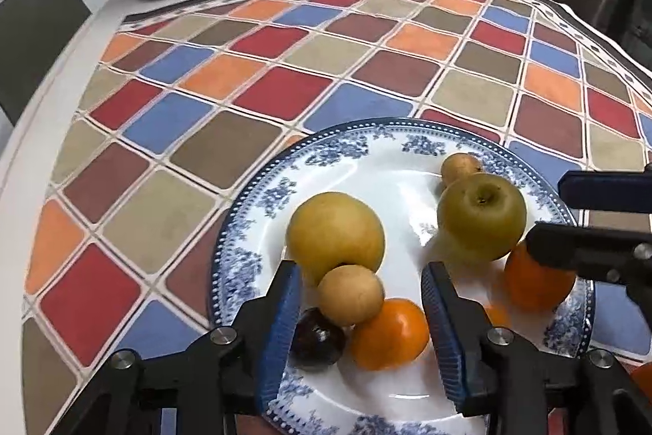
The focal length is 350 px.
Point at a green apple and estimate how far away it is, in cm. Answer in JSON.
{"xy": [481, 209], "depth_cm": 16.5}
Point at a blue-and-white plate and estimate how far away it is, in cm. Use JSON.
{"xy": [395, 421], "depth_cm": 13.1}
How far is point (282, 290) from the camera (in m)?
0.102
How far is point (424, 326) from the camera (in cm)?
14.8
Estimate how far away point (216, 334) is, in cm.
7.7
